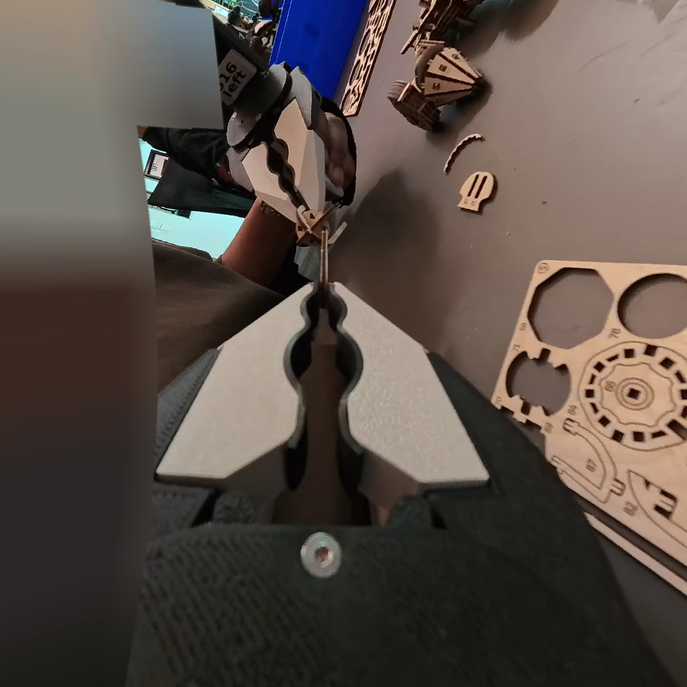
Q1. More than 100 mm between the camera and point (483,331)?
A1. yes

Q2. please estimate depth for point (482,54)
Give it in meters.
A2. approx. 0.22 m

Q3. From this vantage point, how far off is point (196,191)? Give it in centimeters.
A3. approx. 134 cm

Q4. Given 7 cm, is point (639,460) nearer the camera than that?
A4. no

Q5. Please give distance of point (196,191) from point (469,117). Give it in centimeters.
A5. approx. 139 cm

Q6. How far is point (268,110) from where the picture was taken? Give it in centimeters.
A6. approx. 25 cm

